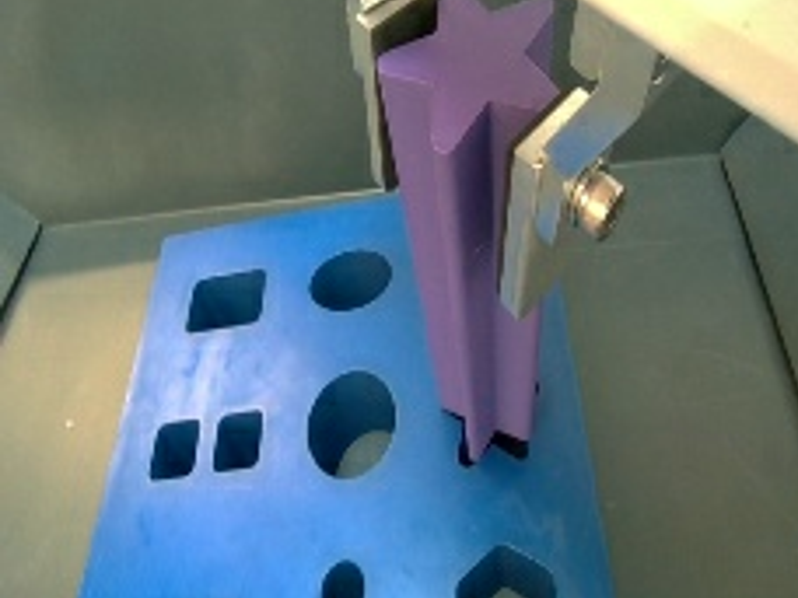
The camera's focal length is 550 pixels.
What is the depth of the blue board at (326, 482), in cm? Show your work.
Physical span ≈ 22.7 cm
Edges: (110, 482), (593, 482)
Span in the image = 593 − 110 = 483 px
Depth = focal length × physical span / span in the image = 550 × 22.7 / 483 = 25.8 cm
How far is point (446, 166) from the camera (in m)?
0.120
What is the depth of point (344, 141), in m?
0.378
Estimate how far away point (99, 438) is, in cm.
33.3
